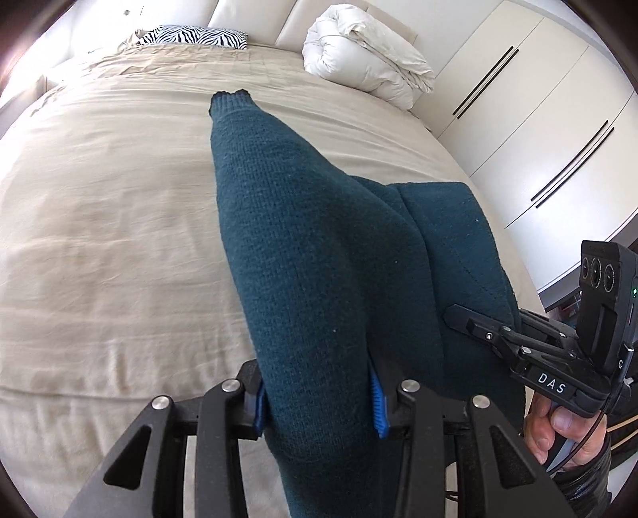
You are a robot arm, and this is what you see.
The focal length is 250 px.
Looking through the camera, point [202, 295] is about 20.4 centimeters away.
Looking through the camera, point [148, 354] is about 15.4 centimeters away.
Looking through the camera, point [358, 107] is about 74.4 centimeters away.
